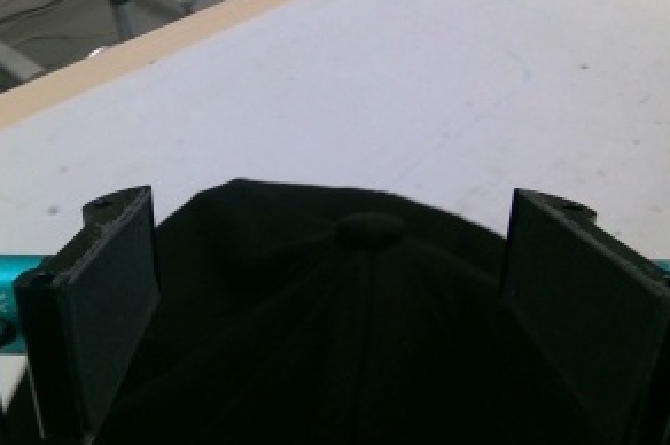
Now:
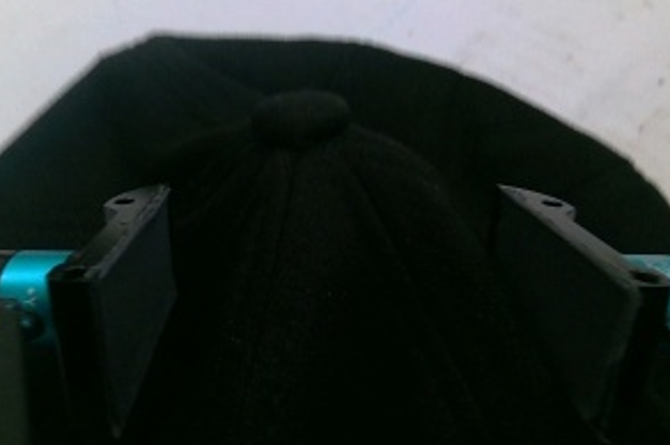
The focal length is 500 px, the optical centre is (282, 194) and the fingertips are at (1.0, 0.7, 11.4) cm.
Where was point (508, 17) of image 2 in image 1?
[495, 176]
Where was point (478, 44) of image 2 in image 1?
[473, 197]
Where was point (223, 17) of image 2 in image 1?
[269, 165]
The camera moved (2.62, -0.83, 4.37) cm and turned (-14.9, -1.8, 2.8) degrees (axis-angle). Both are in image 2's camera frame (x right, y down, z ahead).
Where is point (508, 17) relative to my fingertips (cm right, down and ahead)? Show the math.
In image 1: (495, 176)
Lens distortion: small
With the camera's turn undone = (495, 176) rotated by (14.9, 1.8, -2.8) degrees = (520, 29)
Shift in x = 520 - 508 = 12 px
Pixels from centre = 520 - 282 = 238 px
Depth = (focal length * move right - pixels from centre * move ahead) / shift = (500 * 2.62 - 238 * 4.37) / 12 = (1310 - 1040.06) / 12 = 269.94 / 12 = 22.5 cm
Right of the camera ~ 10.3 cm
Down from the camera ~ -8.1 cm
From the fingertips = (right, down, depth) - fingertips = (10.3, -8.1, 22.5) - (1.0, 0.7, 11.4) = (9.3, -8.8, 11.1) cm
Is that point where the fingertips would close? no
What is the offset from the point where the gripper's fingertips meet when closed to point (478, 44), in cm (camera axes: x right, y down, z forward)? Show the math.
In image 1: (473, 197)
Lens distortion: small
With the camera's turn undone = (473, 197) rotated by (14.9, 1.8, -2.8) degrees = (495, 53)
Shift in x = 495 - 478 = 17 px
Pixels from centre = 495 - 282 = 213 px
Depth = (focal length * move right - pixels from centre * move ahead) / shift = (500 * 2.62 - 213 * 4.37) / 17 = (1310 - 930.81) / 17 = 379.19 / 17 = 22.3 cm
Right of the camera = (x - centre x) * depth / focal length = (478 - 282) * 22.3 / 500 = 8.7 cm
Down from the camera = (y - centre y) * depth / focal length = (44 - 194) * 22.3 / 500 = -6.7 cm
From the fingertips = (right, down, depth) - fingertips = (8.7, -6.7, 22.3) - (1.0, 0.7, 11.4) = (7.7, -7.4, 10.9) cm
Is that point where the fingertips would close? no
